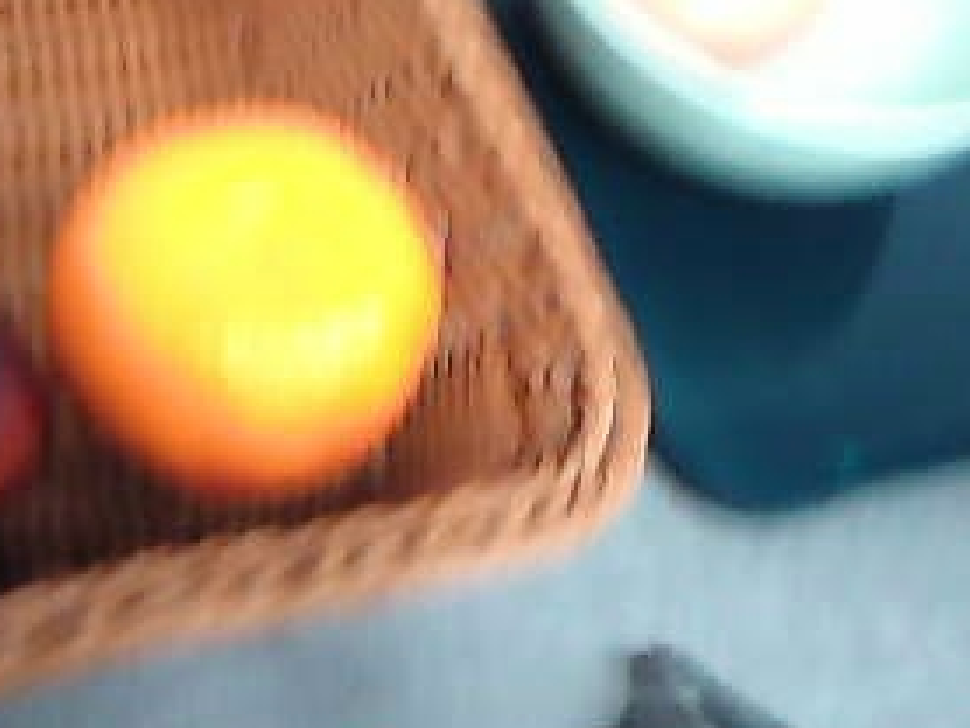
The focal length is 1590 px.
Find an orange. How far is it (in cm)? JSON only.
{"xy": [246, 285], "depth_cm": 28.5}
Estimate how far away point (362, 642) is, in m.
0.328
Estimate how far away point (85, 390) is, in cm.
29.5
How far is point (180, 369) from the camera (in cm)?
28.3
